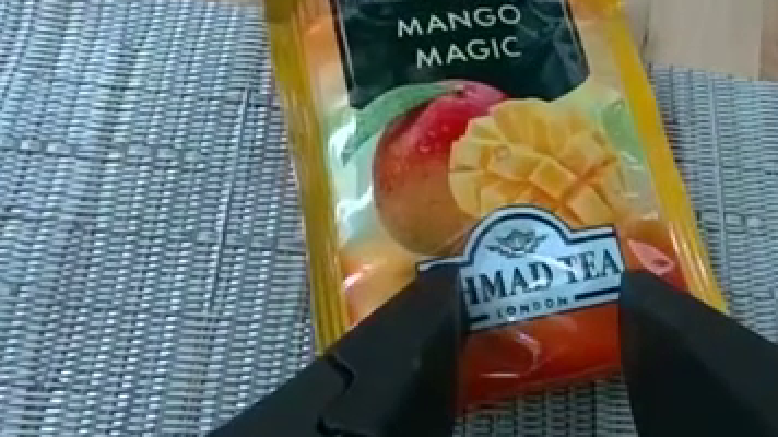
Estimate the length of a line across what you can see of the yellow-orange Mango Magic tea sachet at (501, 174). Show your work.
Physical size ≈ 6.0 cm
Opposite edges: (305, 205), (668, 148)
Apparent size = √((668 - 305)² + (205 - 148)²) = 367 px
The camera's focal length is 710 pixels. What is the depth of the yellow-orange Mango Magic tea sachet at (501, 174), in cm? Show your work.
Depth = focal length · physical size / apparent size = 710 · 6.0 / 367 = 11.6 cm
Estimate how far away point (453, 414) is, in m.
0.101
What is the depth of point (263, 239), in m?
0.116
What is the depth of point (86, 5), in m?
0.125
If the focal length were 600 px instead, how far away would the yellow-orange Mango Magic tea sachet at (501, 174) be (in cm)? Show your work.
Depth = focal length · physical size / apparent size = 600 · 6.0 / 367 = 9.8 cm
